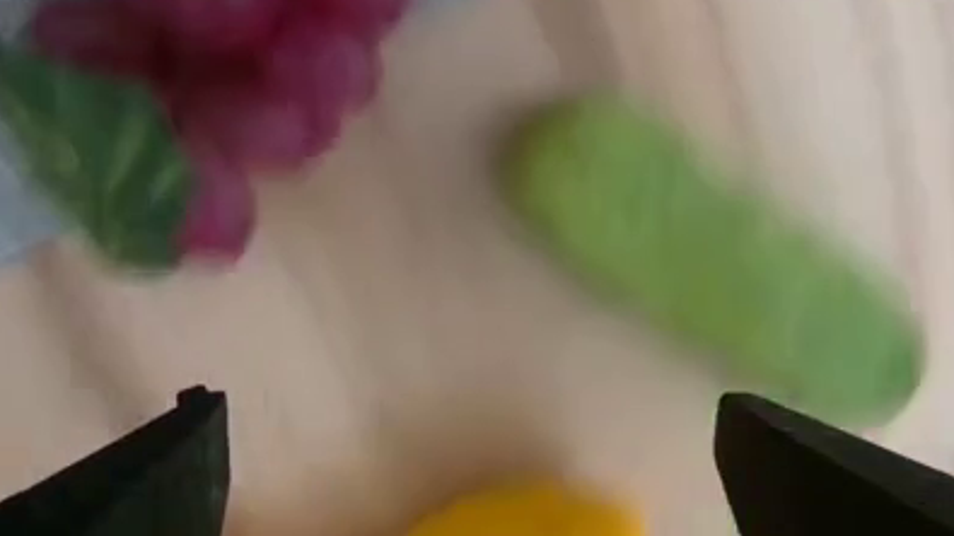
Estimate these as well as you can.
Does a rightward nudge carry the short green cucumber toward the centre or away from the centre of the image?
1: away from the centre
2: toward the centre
1
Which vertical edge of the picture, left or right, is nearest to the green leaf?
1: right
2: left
2
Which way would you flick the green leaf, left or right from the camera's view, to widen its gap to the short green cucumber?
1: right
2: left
2
